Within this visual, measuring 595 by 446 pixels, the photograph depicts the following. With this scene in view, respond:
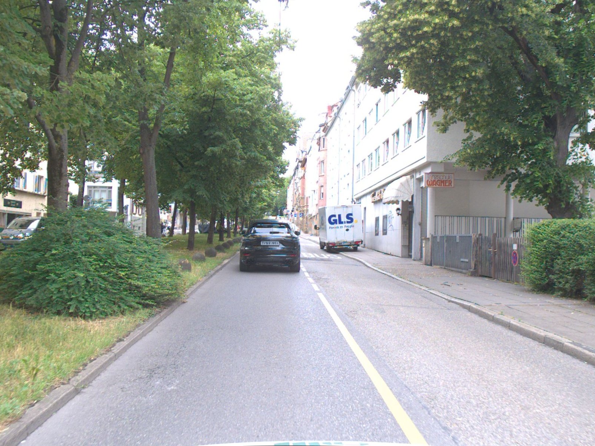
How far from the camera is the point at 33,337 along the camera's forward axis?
671 cm

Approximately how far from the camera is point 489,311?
11389mm

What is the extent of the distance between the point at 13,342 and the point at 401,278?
1485cm

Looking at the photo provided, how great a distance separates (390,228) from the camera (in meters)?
33.6

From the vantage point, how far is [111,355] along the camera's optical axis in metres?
6.37

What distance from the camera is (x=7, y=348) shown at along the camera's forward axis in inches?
245

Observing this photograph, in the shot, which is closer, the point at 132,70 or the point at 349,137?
the point at 132,70

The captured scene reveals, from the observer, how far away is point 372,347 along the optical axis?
752 cm

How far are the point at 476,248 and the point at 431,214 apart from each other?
232 inches

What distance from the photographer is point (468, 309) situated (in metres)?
12.3

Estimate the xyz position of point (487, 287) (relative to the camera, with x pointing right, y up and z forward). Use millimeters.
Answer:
(5051, -1637, 16054)

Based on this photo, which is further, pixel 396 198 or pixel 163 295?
pixel 396 198

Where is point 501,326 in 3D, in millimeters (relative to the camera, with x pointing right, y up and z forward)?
(3410, -1654, 10102)

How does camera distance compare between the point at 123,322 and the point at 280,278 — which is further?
the point at 280,278

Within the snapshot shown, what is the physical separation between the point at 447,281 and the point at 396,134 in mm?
14915

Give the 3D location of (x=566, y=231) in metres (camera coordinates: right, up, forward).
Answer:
(5.97, -0.18, 13.38)

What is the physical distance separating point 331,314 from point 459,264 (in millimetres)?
12807

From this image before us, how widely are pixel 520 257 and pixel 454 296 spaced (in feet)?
12.2

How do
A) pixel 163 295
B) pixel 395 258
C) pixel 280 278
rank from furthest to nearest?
pixel 395 258
pixel 280 278
pixel 163 295

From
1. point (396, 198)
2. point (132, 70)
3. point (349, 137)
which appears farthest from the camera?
point (349, 137)

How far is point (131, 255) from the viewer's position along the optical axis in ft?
29.6

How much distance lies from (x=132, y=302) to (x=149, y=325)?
0.62 m

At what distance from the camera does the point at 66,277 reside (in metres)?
8.52
